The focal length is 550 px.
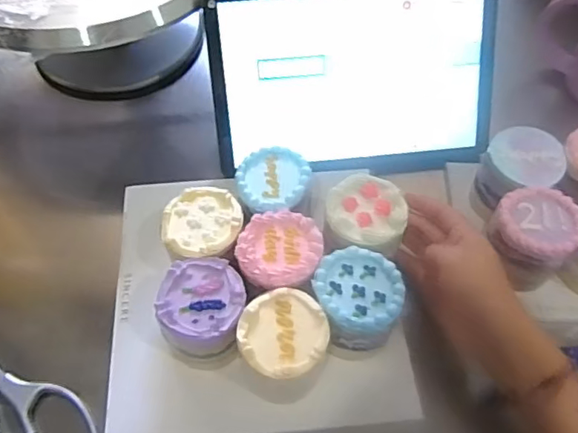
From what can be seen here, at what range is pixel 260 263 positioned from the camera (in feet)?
1.20

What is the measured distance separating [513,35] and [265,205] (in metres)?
0.48

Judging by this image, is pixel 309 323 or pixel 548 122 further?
pixel 548 122

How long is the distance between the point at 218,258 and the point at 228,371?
8.2 centimetres

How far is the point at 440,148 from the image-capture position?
0.49 meters

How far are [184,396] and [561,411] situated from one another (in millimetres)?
237

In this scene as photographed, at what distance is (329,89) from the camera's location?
478 millimetres

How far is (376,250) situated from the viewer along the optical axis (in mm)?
372

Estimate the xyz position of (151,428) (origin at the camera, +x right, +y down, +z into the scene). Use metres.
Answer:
(-0.094, 0.145, 0.374)

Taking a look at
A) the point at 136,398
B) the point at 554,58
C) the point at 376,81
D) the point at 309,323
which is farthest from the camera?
the point at 554,58

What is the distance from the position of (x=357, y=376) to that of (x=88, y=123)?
42.7 centimetres

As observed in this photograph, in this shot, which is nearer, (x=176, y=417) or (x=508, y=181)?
(x=176, y=417)

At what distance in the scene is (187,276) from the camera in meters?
0.36

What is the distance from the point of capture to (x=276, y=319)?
1.135ft

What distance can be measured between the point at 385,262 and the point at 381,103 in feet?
0.58

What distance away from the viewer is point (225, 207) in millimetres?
395

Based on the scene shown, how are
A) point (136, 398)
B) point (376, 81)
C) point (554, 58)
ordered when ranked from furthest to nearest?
point (554, 58)
point (376, 81)
point (136, 398)

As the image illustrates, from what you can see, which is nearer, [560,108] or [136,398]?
[136,398]

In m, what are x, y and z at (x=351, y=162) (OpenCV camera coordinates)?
(0.056, -0.049, 0.494)

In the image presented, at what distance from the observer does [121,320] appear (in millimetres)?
410

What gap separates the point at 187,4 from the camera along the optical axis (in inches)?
17.38

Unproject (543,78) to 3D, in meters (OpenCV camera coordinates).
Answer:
(0.262, -0.143, 0.563)

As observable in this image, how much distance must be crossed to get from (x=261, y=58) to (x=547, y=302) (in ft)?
0.99
